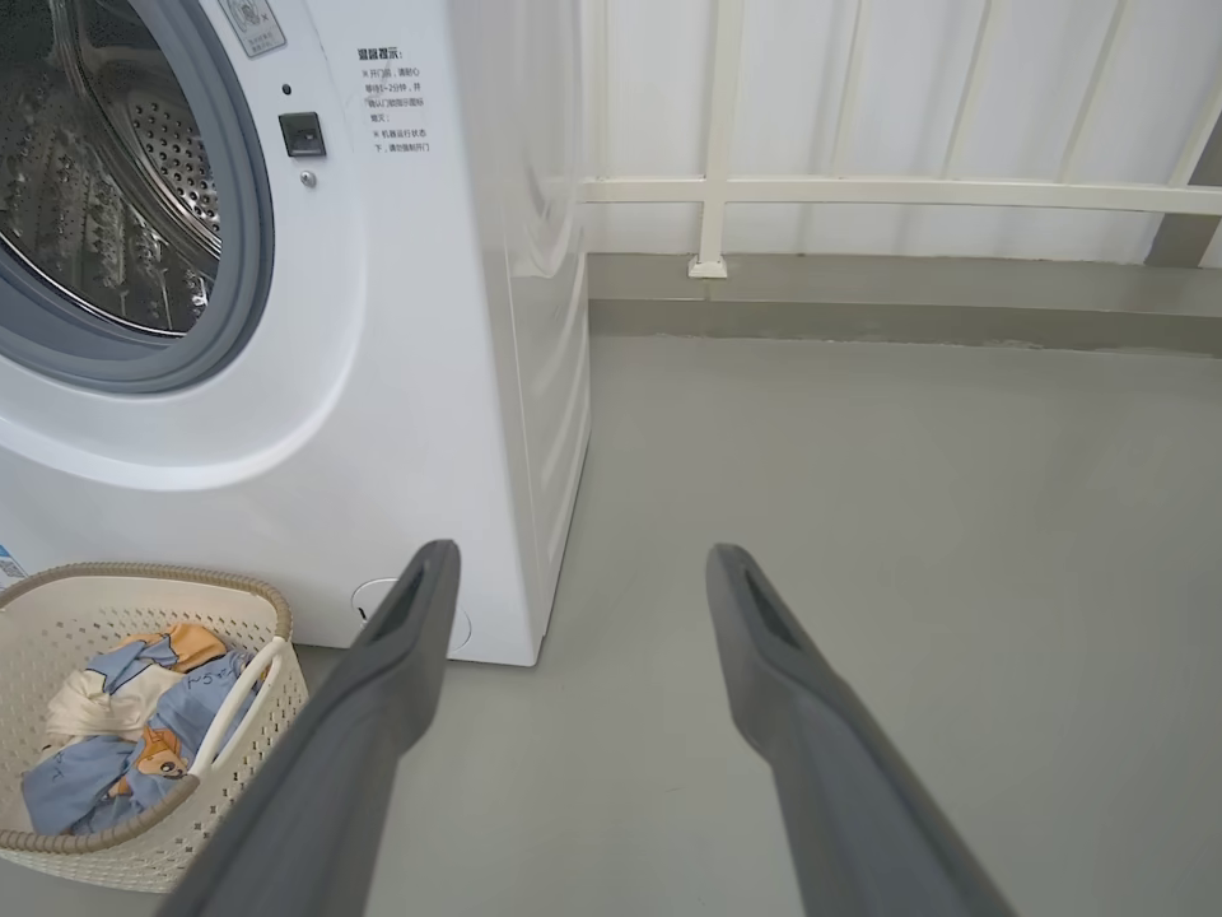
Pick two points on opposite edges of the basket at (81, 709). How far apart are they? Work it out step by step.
Physical size: about 23.9 cm
Opposite edges: (28, 865), (132, 564)
Size in the image = sqrt((132 - 28)^2 + (865 - 564)^2) = 318 px
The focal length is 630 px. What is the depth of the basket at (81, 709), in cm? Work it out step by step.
Distance = focal length * physical size / size in the image = 630 * 23.9 / 318 = 47.3 cm
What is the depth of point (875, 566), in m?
0.681
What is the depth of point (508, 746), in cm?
54.6
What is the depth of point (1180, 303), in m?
0.984
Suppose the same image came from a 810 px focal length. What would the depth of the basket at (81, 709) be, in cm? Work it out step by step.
Distance = focal length * physical size / size in the image = 810 * 23.9 / 318 = 60.9 cm
